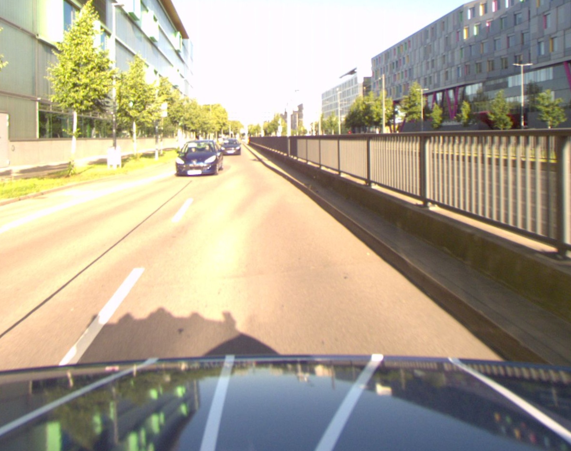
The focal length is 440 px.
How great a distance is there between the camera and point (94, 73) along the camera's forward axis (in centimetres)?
1553

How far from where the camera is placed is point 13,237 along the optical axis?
24.7ft

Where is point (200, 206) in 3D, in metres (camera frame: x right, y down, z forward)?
(-2.16, -0.49, 10.74)

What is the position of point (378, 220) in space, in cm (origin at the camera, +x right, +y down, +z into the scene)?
(145, -13, 746)

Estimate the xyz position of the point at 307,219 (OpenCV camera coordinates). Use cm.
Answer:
(38, -18, 909)

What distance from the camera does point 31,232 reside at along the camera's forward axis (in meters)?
7.93

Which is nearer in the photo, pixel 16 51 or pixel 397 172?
pixel 397 172

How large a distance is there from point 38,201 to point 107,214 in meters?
3.92

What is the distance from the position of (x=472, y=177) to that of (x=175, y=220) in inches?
234

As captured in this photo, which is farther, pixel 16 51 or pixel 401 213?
pixel 16 51

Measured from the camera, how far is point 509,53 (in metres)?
80.3

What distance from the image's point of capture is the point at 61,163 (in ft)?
79.3

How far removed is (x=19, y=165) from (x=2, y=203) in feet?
39.8

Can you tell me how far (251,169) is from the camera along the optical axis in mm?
23059

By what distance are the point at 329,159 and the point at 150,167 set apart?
47.2 ft

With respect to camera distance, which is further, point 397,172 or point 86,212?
point 86,212

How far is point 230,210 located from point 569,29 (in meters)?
70.8

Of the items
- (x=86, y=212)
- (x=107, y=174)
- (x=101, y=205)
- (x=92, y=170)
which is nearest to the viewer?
(x=86, y=212)

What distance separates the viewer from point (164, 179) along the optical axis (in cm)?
1732

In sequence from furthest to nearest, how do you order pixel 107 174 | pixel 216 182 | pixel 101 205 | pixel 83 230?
1. pixel 107 174
2. pixel 216 182
3. pixel 101 205
4. pixel 83 230

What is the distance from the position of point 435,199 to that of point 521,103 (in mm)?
81869

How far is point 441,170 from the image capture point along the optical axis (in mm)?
5519

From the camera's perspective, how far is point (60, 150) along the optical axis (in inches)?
1020
